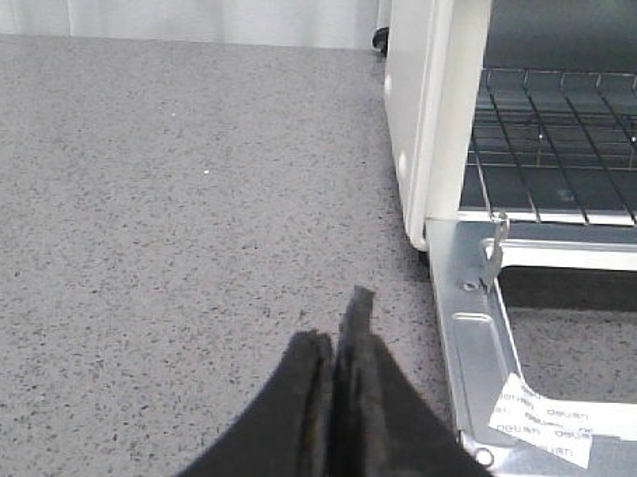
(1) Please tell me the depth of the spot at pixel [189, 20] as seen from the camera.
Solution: about 711 mm
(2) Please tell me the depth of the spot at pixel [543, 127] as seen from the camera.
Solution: about 494 mm
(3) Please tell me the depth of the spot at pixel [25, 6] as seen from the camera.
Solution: about 705 mm
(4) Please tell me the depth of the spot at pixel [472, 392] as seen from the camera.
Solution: about 279 mm
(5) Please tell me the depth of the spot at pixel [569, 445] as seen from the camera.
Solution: about 259 mm
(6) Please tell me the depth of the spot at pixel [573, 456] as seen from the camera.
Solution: about 255 mm
